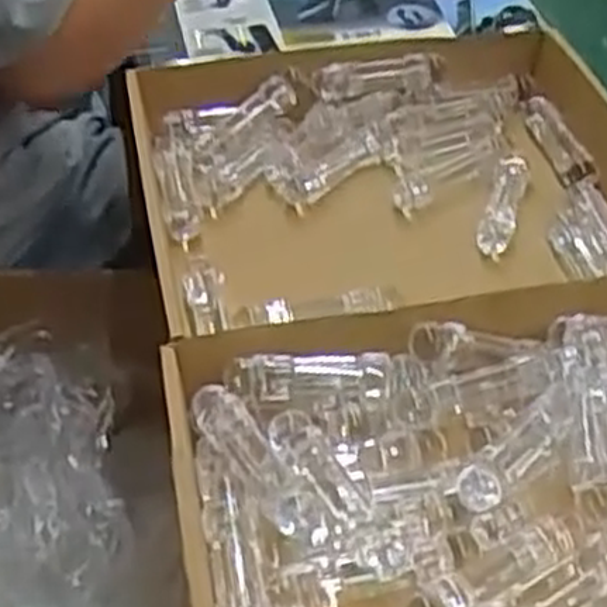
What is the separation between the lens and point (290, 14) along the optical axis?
0.906 m

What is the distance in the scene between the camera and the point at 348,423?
0.512 m

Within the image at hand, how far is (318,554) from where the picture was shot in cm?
47.2

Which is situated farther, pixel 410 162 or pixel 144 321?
pixel 144 321

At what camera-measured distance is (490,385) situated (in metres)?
0.526

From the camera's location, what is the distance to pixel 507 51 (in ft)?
2.454

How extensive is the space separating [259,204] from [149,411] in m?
0.264

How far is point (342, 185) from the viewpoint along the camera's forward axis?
0.694 metres

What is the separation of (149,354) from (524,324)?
0.384m

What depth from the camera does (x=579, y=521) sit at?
476 mm

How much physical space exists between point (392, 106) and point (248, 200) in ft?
0.457

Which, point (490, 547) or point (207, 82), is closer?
point (490, 547)

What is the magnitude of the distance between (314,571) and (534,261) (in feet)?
0.880

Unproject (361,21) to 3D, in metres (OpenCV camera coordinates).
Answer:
(0.049, -0.235, 0.887)

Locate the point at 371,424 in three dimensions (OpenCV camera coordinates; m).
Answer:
(0.033, 0.059, 0.515)

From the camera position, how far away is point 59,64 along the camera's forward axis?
0.719 m

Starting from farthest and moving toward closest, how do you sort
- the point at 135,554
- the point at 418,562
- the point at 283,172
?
the point at 135,554 → the point at 283,172 → the point at 418,562

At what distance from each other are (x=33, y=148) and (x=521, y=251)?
42.9cm

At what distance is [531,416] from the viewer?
516 millimetres

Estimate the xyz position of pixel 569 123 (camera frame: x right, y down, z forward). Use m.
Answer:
(0.187, -0.126, 0.730)

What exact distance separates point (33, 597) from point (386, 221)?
347mm

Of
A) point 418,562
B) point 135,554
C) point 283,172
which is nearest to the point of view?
point 418,562

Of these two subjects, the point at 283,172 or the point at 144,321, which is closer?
the point at 283,172
